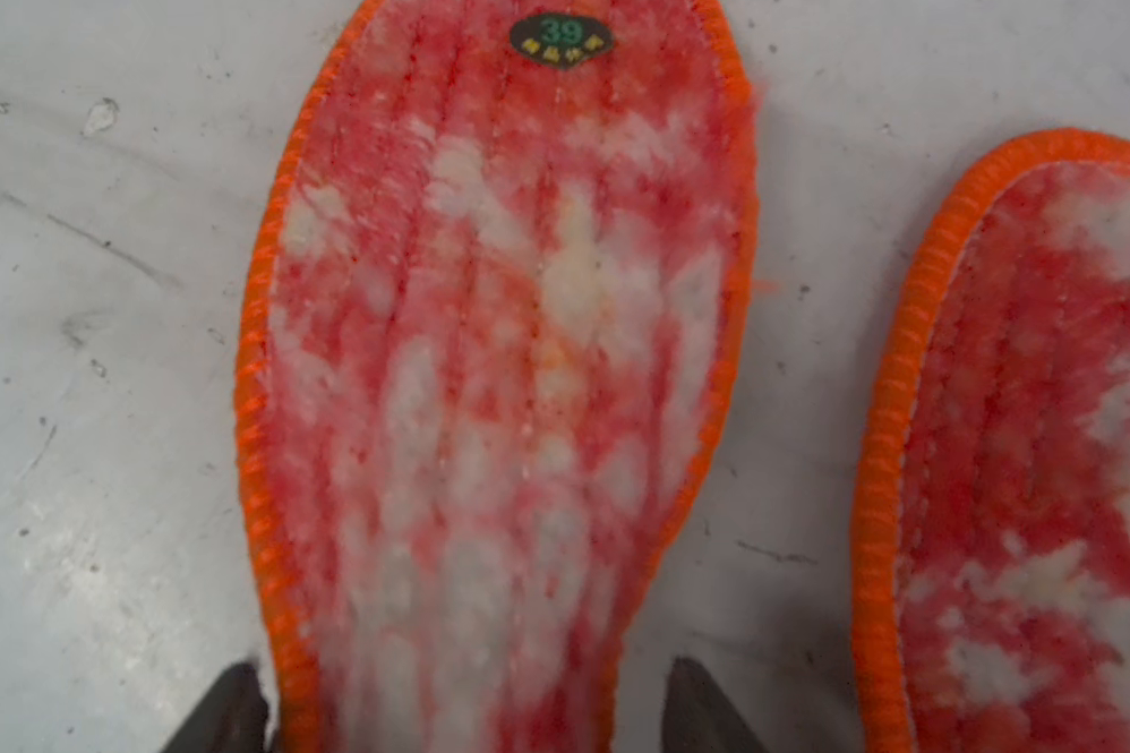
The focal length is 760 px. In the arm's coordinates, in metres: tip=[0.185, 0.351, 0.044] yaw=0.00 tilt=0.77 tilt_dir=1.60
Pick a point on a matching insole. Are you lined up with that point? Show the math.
Matching insole: at (1112, 508)
Going straight down, the gripper lands at: (470, 703)
Gap right in the picture ≈ 0.098 m
Gap up in the picture ≈ 0.023 m
Picture right, in the arm's axes = (cos(yaw), sin(yaw)) = (cos(0.00), sin(0.00)) = (1.000, 0.000)
Picture up, in the arm's axes = (-sin(yaw), cos(yaw)) = (0.000, 1.000)
Move = gap right · picture right + gap up · picture up = 0.098 · (1.000, 0.000) + 0.023 · (0.000, 1.000) = (0.098, 0.023) m
New position = tip + move = (0.185, 0.351) + (0.098, 0.023) = (0.283, 0.374) m
Length of the move = √(0.098² + 0.023²) = 0.101 m
Lined up (within 0.02 m)? 0.101 ≥ 0.02, so no
